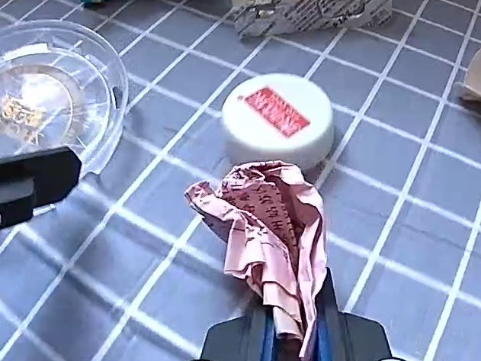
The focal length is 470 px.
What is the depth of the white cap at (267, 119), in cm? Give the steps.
True span ≈ 3.7 cm
Endpoints: (223, 115), (332, 125)
Span in pixels = √((332 - 223)² + (125 - 115)²) = 109 px
Distance = focal length · true span / span in pixels = 470 · 3.7 / 109 = 16.0 cm
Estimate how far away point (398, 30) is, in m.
0.209
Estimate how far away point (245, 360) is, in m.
0.085
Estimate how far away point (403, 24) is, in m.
0.213
